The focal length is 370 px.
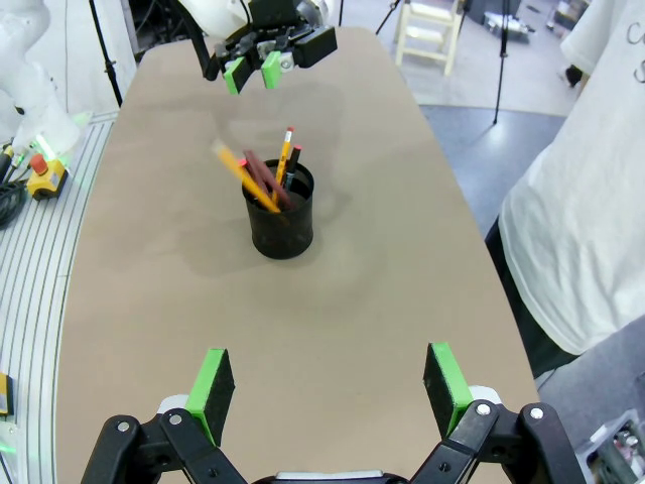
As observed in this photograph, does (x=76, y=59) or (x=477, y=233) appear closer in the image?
(x=477, y=233)

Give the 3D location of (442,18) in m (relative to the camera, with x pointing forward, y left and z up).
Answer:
(2.121, -0.861, 1.677)

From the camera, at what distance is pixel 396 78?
71.7 cm

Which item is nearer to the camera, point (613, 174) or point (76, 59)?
point (613, 174)

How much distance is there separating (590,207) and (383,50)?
0.609 metres

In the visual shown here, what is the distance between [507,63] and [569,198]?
10.164 ft

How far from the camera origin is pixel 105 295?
43.1 cm

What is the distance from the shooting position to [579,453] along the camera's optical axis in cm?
101.3

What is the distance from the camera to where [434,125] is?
210.9 centimetres

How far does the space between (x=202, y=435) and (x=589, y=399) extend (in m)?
1.791

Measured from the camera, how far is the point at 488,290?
456mm

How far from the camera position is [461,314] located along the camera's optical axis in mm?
438

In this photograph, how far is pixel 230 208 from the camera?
51.2 cm

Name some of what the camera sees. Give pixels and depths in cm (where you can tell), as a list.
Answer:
- reddish-brown pen [264,176]: 39.1 cm
- pen holder [283,222]: 40.9 cm
- orange pen [285,151]: 41.6 cm
- yellow-orange pen [240,172]

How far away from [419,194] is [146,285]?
1.356 ft

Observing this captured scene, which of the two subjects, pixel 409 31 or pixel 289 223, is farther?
pixel 409 31

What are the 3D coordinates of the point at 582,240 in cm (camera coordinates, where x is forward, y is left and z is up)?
(44.2, -38.2, 2.1)

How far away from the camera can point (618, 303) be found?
0.420m
